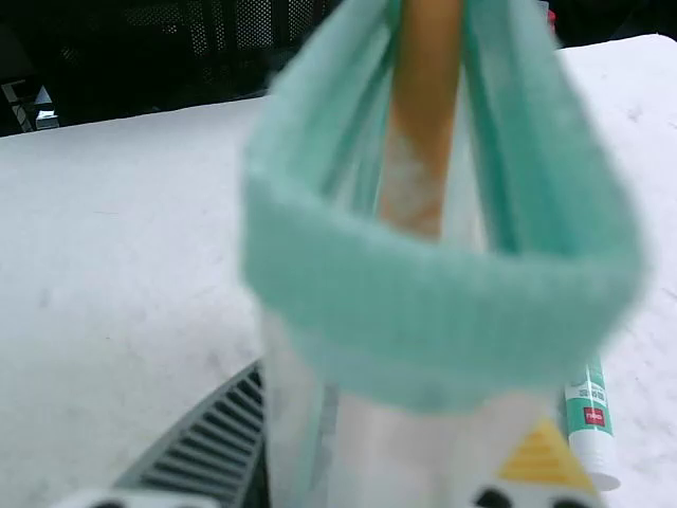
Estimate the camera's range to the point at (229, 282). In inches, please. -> 12.0in.
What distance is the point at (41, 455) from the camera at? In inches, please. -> 8.9in.
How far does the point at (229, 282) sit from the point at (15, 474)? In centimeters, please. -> 14.4cm.
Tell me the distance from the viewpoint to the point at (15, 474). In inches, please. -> 8.6in.
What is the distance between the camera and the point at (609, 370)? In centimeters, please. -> 26.9cm.
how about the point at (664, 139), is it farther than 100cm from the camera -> No.
